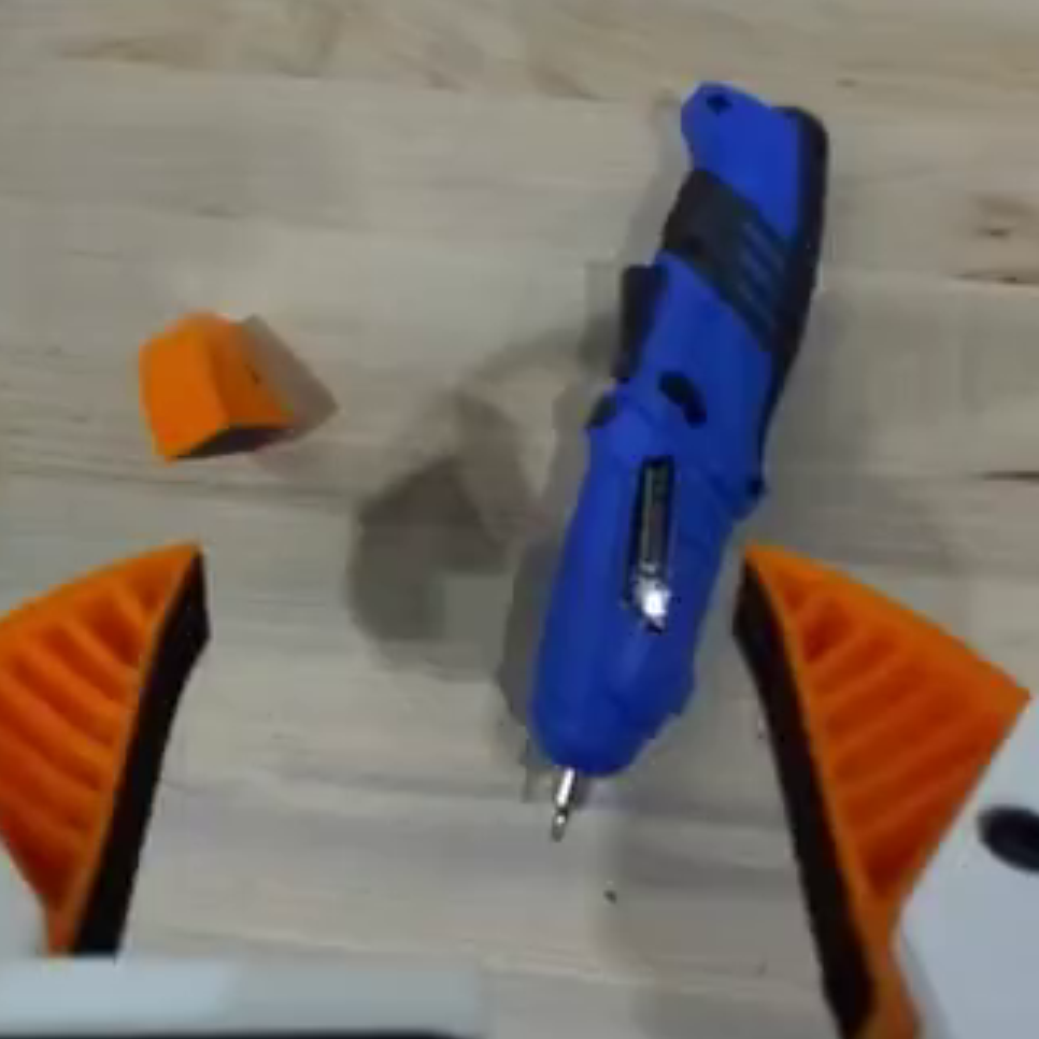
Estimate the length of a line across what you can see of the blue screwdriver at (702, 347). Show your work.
Physical size ≈ 20.1 cm
Edge pixels: (598, 775), (762, 104)
Apparent size = √((762 − 598)² + (775 − 104)²) = 691 px
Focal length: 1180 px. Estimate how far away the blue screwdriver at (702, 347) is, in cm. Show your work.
Depth = focal length × physical size ÷ apparent size = 1180 × 20.1 ÷ 691 = 34.3 cm
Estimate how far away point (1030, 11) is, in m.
0.365
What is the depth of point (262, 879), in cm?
40.2
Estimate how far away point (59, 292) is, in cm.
39.0
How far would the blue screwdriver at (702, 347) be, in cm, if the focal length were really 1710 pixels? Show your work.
Depth = focal length × physical size ÷ apparent size = 1710 × 20.1 ÷ 691 = 49.7 cm
